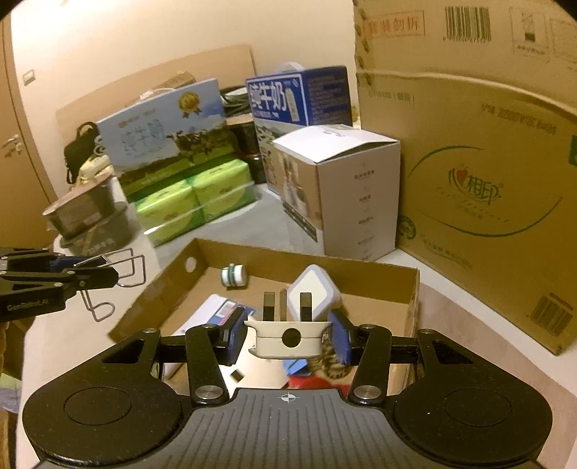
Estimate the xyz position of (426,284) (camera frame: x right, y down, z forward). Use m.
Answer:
(0.199, 0.050, 0.347)

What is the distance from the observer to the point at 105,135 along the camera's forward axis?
1.377 ft

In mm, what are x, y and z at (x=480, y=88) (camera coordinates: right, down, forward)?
(193, -162, 181)

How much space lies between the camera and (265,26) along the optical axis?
122.6 centimetres

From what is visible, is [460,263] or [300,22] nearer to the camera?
[460,263]

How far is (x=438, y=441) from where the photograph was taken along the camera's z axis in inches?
1.46

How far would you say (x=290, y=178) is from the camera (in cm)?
34.9

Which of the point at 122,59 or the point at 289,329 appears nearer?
the point at 289,329

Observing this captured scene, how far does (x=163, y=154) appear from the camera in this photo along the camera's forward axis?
0.508 meters

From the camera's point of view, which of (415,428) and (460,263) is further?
(460,263)

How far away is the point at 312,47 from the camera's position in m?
1.086

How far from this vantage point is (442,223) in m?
0.315

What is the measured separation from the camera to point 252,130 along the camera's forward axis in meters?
0.596

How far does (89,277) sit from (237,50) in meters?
1.855

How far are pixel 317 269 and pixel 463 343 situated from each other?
0.209 metres

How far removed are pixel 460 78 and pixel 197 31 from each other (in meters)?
1.765

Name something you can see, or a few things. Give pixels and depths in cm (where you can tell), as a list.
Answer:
- white three-pin plug adapter (287, 337): 12.4 cm
- tray (411, 289)
- green-white spool (234, 276): 38.6 cm

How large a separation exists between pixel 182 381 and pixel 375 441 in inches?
11.56
